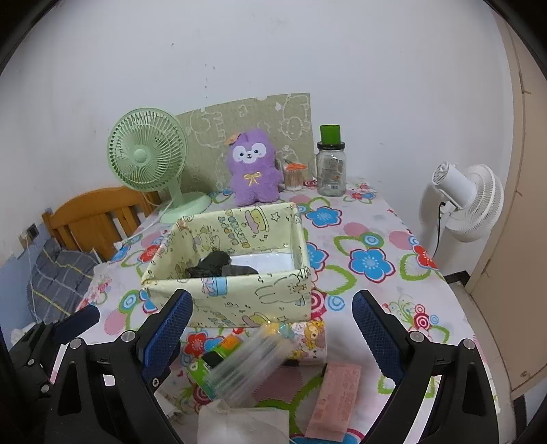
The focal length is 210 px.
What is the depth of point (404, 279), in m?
0.28
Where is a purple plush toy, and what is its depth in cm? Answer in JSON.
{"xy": [255, 181], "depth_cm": 52.7}
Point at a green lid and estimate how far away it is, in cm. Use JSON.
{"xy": [329, 131], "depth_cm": 45.5}
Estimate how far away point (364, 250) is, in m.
0.35
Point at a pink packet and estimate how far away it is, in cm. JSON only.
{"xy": [337, 397], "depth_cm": 15.8}
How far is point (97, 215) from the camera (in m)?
0.69
